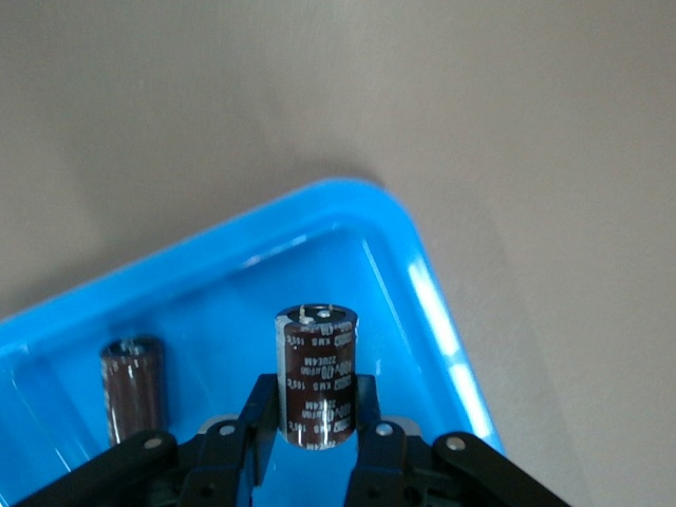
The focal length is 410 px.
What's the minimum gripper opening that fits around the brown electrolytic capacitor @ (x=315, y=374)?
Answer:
Looks like 2.7 cm.
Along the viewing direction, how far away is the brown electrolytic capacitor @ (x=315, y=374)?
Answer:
About 14.0 cm from the camera.
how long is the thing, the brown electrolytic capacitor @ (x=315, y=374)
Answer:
I'd put the brown electrolytic capacitor @ (x=315, y=374) at 5.2 cm.
